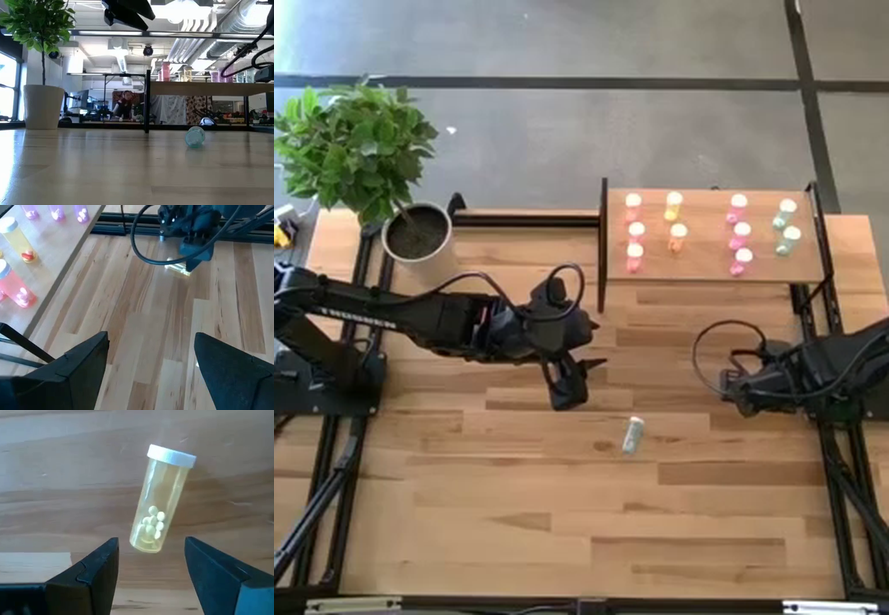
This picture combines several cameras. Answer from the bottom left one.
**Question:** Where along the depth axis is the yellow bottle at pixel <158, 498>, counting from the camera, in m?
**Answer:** 0.119m

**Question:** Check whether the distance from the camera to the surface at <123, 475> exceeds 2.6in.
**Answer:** yes

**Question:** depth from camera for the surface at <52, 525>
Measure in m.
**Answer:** 0.151m

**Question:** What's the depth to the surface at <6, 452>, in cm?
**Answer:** 14.1cm

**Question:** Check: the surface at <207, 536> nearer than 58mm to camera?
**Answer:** no

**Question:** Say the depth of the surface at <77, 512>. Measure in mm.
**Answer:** 144mm

